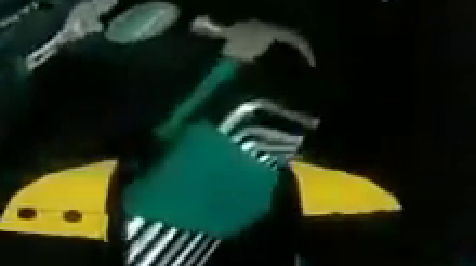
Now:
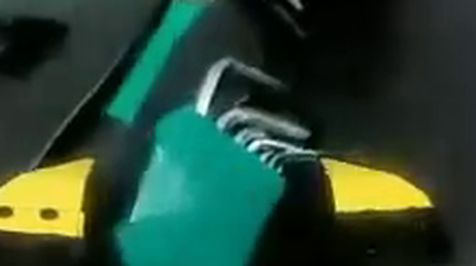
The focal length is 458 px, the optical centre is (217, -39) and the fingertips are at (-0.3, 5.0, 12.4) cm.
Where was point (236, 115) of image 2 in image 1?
[249, 131]
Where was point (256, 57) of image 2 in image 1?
[278, 104]
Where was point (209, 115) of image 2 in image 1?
[229, 133]
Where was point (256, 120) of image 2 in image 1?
[263, 133]
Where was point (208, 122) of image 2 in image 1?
[225, 136]
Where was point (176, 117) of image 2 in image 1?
[195, 128]
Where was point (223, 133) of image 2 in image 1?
[236, 143]
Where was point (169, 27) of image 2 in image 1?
[213, 77]
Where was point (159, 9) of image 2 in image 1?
[208, 65]
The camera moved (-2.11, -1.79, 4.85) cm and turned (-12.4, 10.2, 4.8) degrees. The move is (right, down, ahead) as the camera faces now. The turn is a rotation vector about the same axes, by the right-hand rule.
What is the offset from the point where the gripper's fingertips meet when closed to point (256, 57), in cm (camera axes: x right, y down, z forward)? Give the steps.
Same point in image 1: (278, 104)
Lens distortion: small
Corrected for the turn = (278, 104) rotated by (12.4, -10.2, -4.8) degrees = (202, -2)
Disparity in y = -2 - 57 = -59 px
Pixels from centre = -2 - (-39) = 37 px
Depth = (focal length × move down - pixels from centre × move ahead) / disparity = (458 × (-1.79) - 37 × 4.85) / (-59) = (-819.82 - 179.45) / (-59) = -999.27 / (-59) = 16.9 cm
Right of the camera = (x - centre x) × depth / focal length = (256 - 217) × 16.9 / 458 = 1.4 cm
Down from the camera = (y - centre y) × depth / focal length = (57 - (-39)) × 16.9 / 458 = 3.5 cm
From the fingertips = (right, down, depth) - fingertips = (1.4, 3.5, 16.9) - (-0.3, 5.0, 12.4) = (1.7, -1.5, 4.5) cm
Is that point where the fingertips would close? no
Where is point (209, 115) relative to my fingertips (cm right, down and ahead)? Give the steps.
Same point in image 1: (229, 133)
Lens distortion: small
Corrected for the turn = (229, 133) rotated by (12.4, -10.2, -4.8) degrees = (158, 30)
Disparity in y = 30 - 115 = -85 px
Pixels from centre = 30 - (-39) = 69 px
Depth = (focal length × move down - pixels from centre × move ahead) / disparity = (458 × (-1.79) - 69 × 4.85) / (-85) = (-819.82 - 334.65) / (-85) = -1154.47 / (-85) = 13.6 cm
Right of the camera ≈ -0.2 cm
Down from the camera ≈ 4.8 cm
From the fingertips = (right, down, depth) - fingertips = (-0.2, 4.8, 13.6) - (-0.3, 5.0, 12.4) = (0.1, -0.2, 1.2) cm
Is that point where the fingertips would close? maybe
